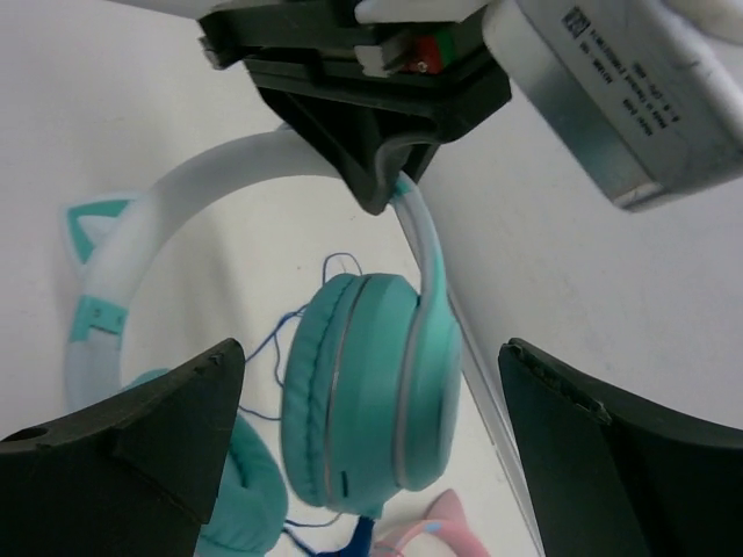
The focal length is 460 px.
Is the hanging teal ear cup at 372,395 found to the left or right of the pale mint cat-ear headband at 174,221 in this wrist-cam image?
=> Right
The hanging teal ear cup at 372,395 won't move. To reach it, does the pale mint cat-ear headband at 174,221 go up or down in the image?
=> Down
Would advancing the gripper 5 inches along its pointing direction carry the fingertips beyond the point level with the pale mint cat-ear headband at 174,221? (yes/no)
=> Yes
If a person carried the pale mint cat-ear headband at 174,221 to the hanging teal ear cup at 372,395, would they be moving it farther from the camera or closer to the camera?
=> Closer
